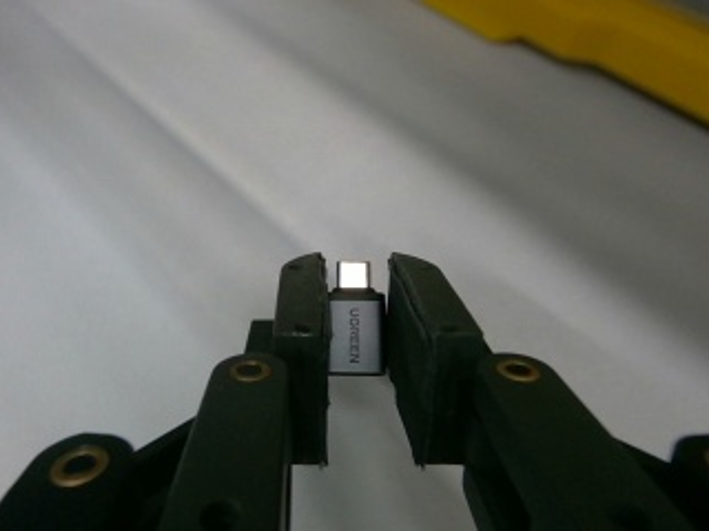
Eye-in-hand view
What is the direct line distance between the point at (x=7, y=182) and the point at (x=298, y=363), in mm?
135 mm.
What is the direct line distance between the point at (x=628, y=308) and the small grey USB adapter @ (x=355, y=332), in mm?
76 mm.
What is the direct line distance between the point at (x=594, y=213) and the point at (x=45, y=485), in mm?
138 mm.
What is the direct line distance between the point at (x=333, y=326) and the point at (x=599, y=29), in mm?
116 mm.
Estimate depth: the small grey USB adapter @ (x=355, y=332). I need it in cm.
9.4 cm.
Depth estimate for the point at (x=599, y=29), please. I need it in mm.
140 mm.
